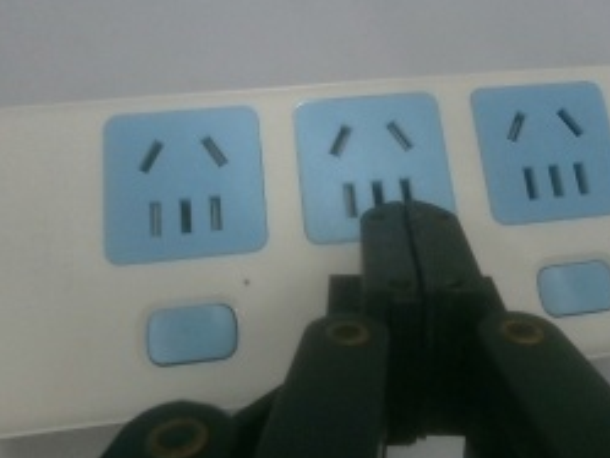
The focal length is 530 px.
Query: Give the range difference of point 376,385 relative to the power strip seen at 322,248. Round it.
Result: -0.05 metres
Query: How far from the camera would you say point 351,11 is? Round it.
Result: 0.16 metres
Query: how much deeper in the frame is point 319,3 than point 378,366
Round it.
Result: 0.10 metres
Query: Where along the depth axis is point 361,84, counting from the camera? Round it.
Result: 0.12 metres
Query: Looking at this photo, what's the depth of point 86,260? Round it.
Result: 0.11 metres
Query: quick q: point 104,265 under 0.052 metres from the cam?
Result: No
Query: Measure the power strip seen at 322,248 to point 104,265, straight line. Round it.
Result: 0.05 metres
